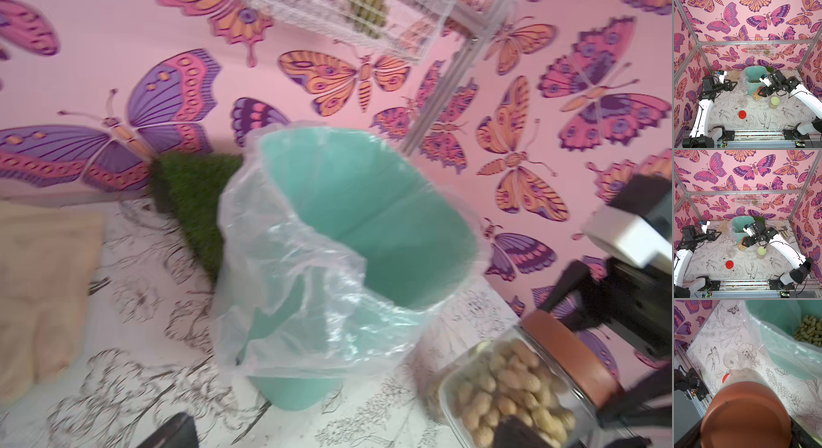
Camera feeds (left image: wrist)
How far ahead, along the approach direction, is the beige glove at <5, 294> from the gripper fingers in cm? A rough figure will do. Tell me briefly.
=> The beige glove at <5, 294>: 22 cm.
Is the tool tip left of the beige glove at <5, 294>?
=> no
